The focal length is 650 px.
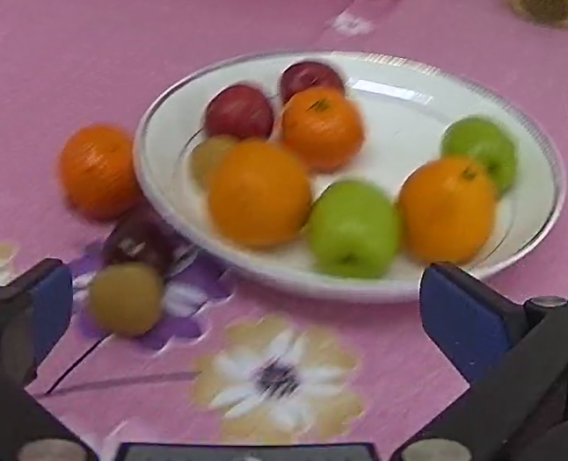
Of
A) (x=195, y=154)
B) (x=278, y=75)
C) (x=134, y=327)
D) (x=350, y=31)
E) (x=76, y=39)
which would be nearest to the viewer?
(x=134, y=327)

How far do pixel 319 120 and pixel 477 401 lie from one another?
0.241 metres

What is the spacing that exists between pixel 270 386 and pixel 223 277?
0.197 ft

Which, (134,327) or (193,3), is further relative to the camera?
(193,3)

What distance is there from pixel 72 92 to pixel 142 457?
0.371 metres

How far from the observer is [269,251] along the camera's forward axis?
27.8cm

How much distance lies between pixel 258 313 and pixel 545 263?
0.443 ft

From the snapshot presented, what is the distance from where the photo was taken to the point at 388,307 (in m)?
0.267

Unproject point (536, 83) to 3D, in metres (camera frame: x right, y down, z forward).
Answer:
(0.184, -0.100, 0.441)

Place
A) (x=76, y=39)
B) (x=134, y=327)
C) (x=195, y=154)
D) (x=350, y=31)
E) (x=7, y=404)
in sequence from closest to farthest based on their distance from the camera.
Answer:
(x=7, y=404) → (x=134, y=327) → (x=195, y=154) → (x=76, y=39) → (x=350, y=31)

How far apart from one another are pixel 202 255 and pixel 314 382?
81 millimetres

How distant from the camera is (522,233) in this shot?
0.270 m

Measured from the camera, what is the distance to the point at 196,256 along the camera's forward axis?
28.4cm

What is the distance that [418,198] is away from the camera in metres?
0.254

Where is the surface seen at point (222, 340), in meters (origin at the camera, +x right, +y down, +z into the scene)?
(-0.023, 0.042, 0.248)

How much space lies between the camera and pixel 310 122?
12.00 inches

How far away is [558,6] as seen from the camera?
0.524m

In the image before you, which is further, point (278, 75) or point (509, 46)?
point (509, 46)

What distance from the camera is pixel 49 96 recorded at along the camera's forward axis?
0.386 meters

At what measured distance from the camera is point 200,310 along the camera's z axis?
0.852 feet

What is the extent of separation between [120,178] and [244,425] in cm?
12.3

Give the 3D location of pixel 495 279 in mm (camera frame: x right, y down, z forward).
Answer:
(93, 24, 282)

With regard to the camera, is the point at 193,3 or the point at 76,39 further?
the point at 193,3
